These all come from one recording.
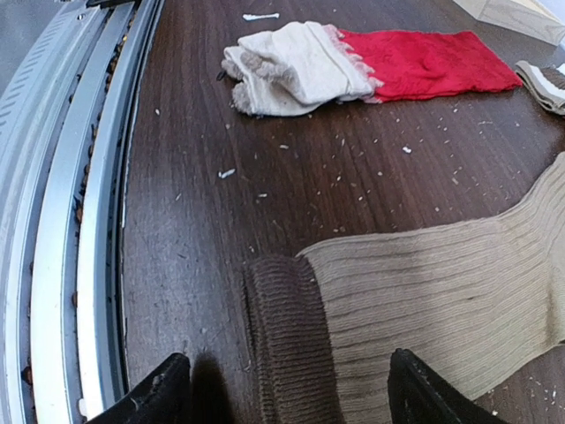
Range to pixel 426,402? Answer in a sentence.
From where the picture was taken, pixel 426,402 is about 2.5 in away.
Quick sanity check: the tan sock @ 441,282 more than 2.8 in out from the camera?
Yes
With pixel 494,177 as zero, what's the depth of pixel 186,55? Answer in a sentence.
Measured from the camera, pixel 186,55 sits behind pixel 494,177 by 1.2 in.
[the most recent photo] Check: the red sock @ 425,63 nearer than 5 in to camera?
No
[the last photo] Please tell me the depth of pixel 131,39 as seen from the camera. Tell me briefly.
Measured from the camera, pixel 131,39 is 7.9 in away.
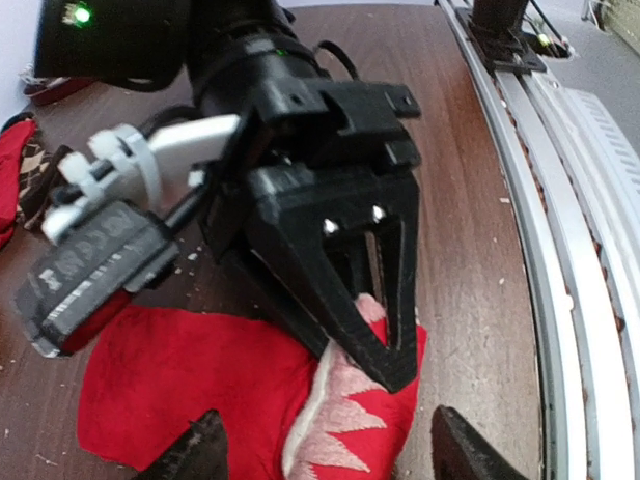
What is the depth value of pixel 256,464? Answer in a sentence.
As far as I can tell, pixel 256,464 is 4.5 in from the camera.
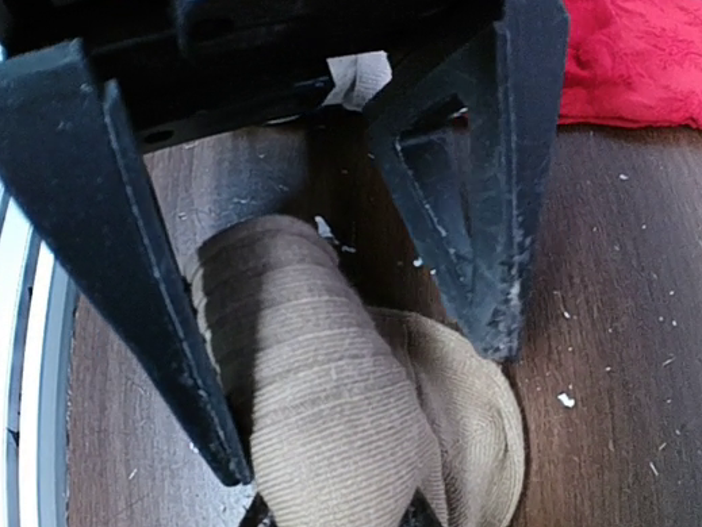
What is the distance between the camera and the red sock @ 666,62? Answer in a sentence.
The estimated depth of the red sock @ 666,62 from the camera is 5.3 in.
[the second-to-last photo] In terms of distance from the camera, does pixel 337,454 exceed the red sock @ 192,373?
No
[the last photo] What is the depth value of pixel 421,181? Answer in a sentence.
Relative to the camera, pixel 421,181 sits at a depth of 4.4 in.
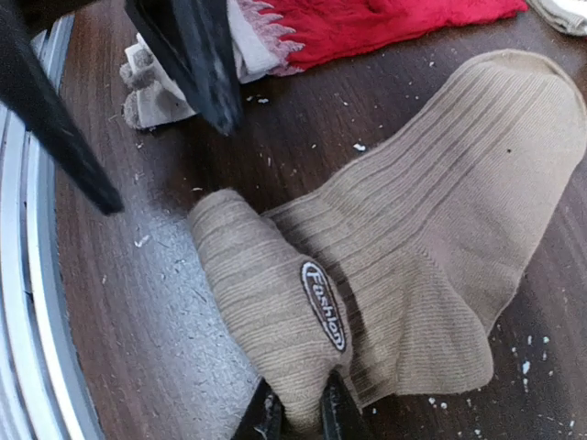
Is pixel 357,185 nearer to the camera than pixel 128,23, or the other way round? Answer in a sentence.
Of pixel 128,23 and pixel 357,185, the lower depth value goes to pixel 357,185.
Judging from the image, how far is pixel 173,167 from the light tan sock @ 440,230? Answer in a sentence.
The light tan sock @ 440,230 lies at a distance from pixel 173,167 of about 4.6 in.
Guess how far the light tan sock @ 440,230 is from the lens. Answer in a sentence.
From the viewpoint of this photo, the light tan sock @ 440,230 is 4.5 in away.
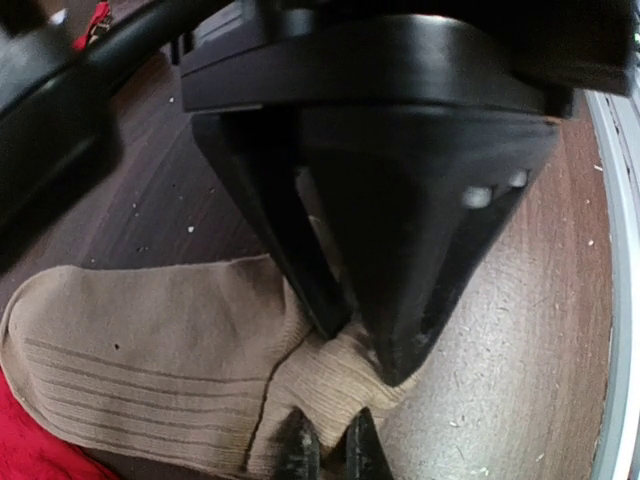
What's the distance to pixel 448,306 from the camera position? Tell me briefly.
The distance from the camera to pixel 448,306 is 3.3 in.
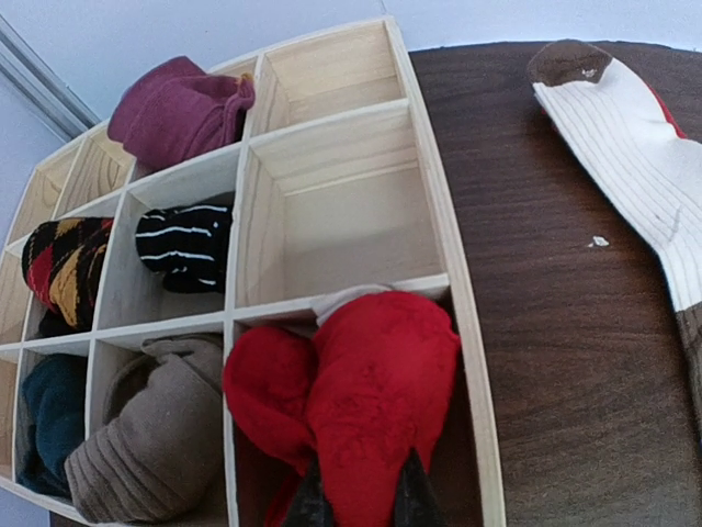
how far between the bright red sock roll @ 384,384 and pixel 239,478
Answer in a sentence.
The bright red sock roll @ 384,384 and pixel 239,478 are 2.7 in apart.
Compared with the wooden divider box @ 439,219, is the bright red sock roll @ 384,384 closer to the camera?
Yes
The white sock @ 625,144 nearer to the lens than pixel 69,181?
Yes
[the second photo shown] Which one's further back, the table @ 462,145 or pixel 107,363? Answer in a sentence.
Of the table @ 462,145 and pixel 107,363, the more distant from the viewpoint is the table @ 462,145.
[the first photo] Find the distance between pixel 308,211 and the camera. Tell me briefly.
The z-distance from the camera to pixel 308,211 is 5.4 in.
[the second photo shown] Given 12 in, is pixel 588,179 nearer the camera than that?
Yes
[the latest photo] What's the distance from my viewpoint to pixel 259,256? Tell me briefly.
The camera is separated from pixel 259,256 by 6.4 in.
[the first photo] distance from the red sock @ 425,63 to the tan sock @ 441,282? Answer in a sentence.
The straight-line distance between the red sock @ 425,63 and the tan sock @ 441,282 is 6.5 in.
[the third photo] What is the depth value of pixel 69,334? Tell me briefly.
From the lens, pixel 69,334 is about 5.5 in away.
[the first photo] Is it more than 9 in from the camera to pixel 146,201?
No
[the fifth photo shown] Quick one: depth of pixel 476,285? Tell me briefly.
The camera sees pixel 476,285 at a depth of 5.0 in.
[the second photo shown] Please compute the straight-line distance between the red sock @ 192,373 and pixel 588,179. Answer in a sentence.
Going straight from the red sock @ 192,373 to pixel 588,179 covers 10.6 in.
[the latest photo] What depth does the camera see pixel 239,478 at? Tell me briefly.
The depth at pixel 239,478 is 4.3 in.
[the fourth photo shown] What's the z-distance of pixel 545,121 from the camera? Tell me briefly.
The distance between the lens and pixel 545,121 is 4.7 in.
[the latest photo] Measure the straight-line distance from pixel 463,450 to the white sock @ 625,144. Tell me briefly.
Pixel 463,450 and the white sock @ 625,144 are 6.8 in apart.
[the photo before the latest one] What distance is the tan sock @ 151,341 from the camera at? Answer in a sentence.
The tan sock @ 151,341 appears at a camera distance of 4.7 in.
